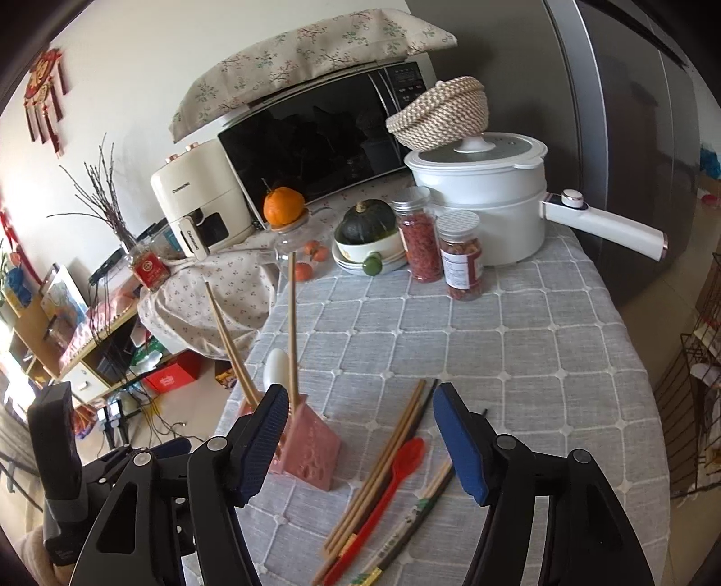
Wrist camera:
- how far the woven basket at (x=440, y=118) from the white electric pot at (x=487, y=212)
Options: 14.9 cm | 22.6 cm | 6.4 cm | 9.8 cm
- 14.9 cm
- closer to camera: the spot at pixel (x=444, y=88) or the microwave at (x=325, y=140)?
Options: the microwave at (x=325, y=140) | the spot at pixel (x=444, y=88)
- the spot at pixel (x=444, y=88)
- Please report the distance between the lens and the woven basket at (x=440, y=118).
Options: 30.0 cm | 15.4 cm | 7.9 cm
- 30.0 cm
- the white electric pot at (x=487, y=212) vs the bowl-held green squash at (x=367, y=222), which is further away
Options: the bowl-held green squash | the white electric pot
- the bowl-held green squash
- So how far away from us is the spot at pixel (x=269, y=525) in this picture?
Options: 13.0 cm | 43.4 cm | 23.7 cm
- 23.7 cm
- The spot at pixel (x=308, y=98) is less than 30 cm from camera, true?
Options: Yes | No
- No
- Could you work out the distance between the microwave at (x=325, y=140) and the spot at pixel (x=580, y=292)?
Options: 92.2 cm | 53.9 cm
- 53.9 cm
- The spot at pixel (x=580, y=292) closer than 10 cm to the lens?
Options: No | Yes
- No
